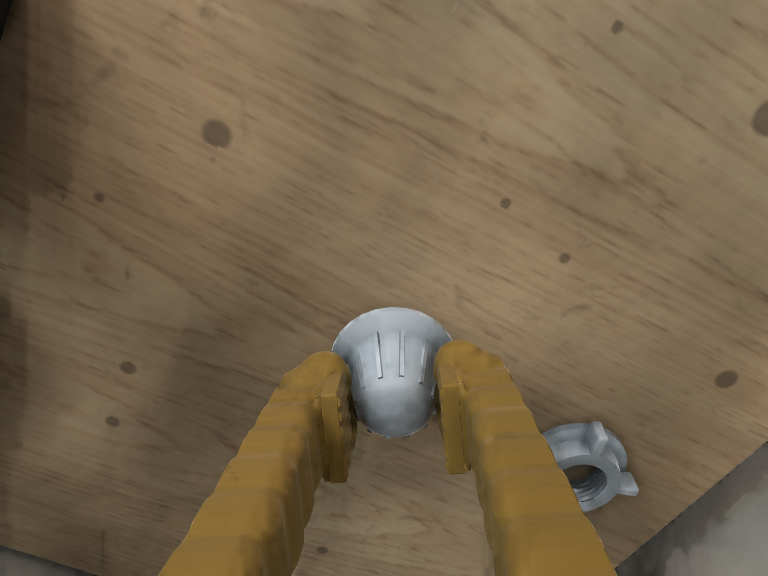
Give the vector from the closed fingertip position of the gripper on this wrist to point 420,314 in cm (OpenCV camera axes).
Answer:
(1.0, -3.4, 0.3)

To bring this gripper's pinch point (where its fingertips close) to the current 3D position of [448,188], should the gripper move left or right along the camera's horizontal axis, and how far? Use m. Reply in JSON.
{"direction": "right", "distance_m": 0.023}

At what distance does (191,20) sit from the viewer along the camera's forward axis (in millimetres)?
212

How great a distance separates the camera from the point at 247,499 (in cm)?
13.1

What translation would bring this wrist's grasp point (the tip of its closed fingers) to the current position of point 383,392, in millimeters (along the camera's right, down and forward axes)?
(-4, -6, -17)

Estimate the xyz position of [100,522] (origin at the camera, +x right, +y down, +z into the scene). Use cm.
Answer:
(-17.1, 14.2, 34.8)

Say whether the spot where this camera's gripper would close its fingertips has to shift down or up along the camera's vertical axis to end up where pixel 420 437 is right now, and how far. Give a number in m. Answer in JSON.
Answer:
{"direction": "down", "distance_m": 0.037}

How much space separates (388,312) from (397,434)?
0.048 meters

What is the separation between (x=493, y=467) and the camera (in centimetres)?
13.9

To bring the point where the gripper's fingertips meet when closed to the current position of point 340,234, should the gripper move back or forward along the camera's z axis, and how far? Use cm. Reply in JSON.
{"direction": "forward", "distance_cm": 2.4}

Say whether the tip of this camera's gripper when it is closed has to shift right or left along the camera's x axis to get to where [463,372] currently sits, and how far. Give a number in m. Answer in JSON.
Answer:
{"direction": "right", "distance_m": 0.024}

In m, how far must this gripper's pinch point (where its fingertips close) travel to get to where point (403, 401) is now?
0.017

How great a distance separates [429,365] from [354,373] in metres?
0.030

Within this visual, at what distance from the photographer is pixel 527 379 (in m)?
0.293

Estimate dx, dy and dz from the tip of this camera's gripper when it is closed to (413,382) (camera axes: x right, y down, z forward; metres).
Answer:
(0.007, -0.009, -0.016)

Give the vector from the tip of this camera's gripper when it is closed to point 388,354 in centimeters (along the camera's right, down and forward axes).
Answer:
(-0.3, -1.9, -0.8)

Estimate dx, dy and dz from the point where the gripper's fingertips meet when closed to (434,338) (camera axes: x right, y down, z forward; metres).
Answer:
(0.016, -0.024, 0.004)

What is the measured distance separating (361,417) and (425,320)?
0.151 feet

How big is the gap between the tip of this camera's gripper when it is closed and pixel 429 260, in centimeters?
6.7

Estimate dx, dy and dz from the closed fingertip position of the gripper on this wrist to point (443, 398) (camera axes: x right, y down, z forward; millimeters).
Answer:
(16, -8, -37)
